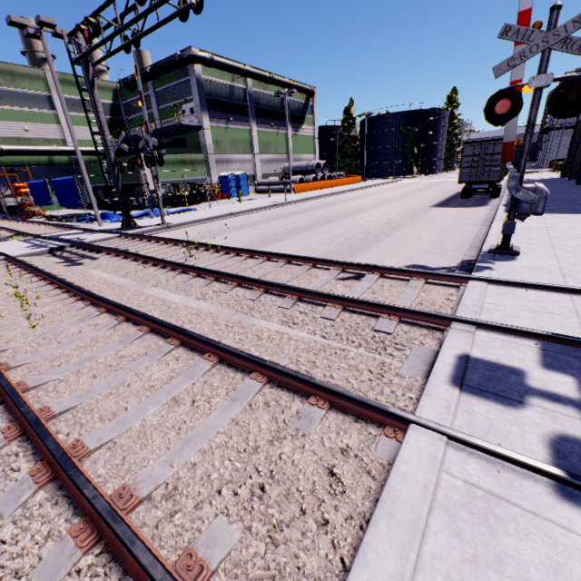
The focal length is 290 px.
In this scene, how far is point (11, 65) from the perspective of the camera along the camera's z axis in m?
30.9

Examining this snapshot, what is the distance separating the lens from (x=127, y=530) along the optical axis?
2078 millimetres

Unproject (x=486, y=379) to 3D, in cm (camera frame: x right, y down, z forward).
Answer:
(228, 104, 338)

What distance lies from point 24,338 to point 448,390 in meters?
7.14

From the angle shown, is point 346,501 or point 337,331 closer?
point 346,501

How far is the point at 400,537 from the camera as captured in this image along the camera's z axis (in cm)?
199

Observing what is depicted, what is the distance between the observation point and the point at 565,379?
331 cm

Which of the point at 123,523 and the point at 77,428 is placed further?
the point at 77,428

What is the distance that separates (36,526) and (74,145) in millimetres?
19839

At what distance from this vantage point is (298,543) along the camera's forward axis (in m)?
2.12

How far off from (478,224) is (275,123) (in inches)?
1486

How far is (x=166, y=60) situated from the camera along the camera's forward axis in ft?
100

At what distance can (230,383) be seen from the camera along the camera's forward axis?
3848mm

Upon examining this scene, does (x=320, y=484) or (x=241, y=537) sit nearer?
(x=241, y=537)

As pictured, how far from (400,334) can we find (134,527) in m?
4.05

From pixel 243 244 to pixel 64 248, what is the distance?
8.22 metres

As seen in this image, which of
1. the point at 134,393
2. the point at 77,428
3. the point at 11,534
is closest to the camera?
the point at 11,534

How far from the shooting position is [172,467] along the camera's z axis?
9.11 ft

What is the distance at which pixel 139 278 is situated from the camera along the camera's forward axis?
863 cm

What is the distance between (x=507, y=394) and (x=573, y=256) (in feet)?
21.1

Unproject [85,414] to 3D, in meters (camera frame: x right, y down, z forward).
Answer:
(-2.48, 1.50, 3.51)

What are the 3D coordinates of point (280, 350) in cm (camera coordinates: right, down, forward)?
(-16, 93, 450)

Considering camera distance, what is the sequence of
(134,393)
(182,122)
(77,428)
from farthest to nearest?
(182,122), (134,393), (77,428)
